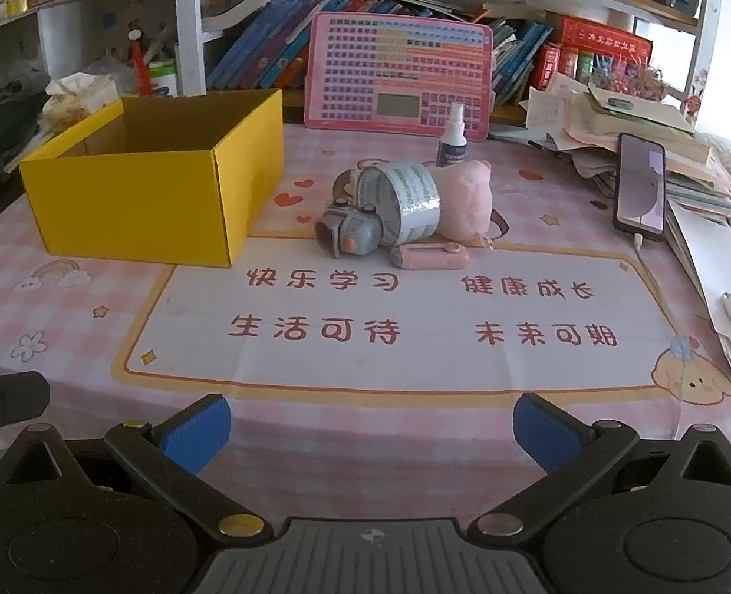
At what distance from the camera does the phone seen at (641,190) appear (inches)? 19.2 inches
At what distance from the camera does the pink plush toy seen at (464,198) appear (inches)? 16.1 inches
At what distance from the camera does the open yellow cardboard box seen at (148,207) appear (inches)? 14.1 inches
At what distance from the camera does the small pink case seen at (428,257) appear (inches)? 16.1 inches
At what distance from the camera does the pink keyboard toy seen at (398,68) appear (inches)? 26.6 inches
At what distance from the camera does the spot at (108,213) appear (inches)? 14.2 inches
